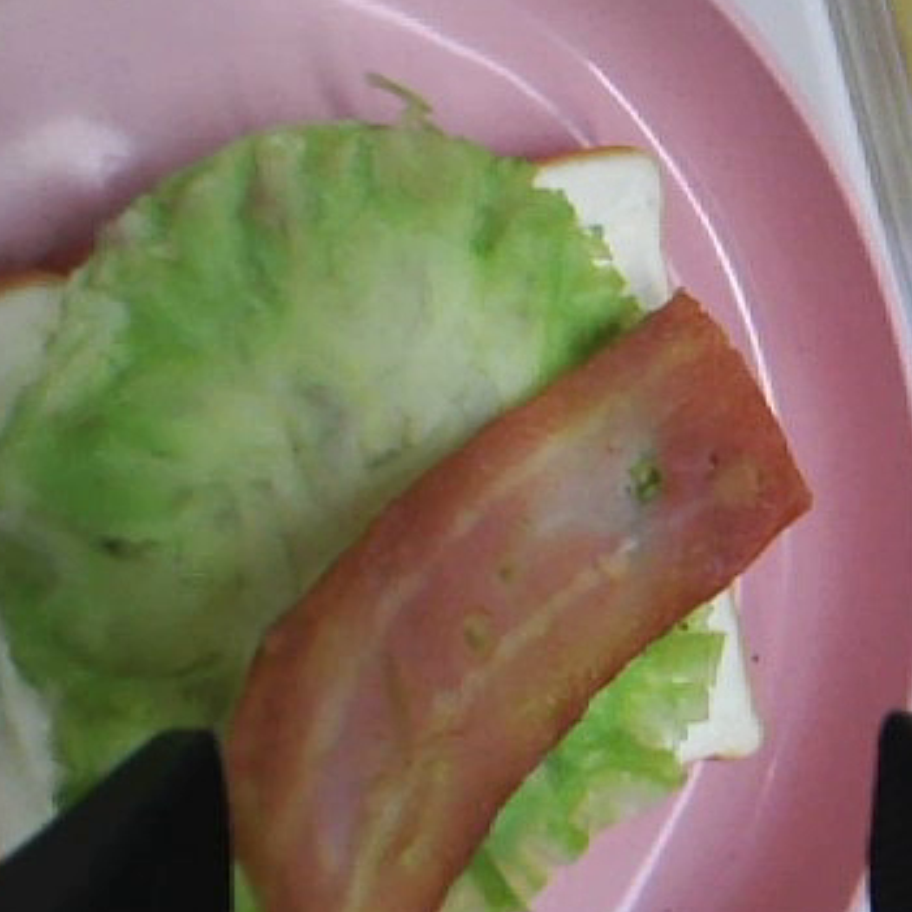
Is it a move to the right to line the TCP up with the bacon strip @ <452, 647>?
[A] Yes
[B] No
B

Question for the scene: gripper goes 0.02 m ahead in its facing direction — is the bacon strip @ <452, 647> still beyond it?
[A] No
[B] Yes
B

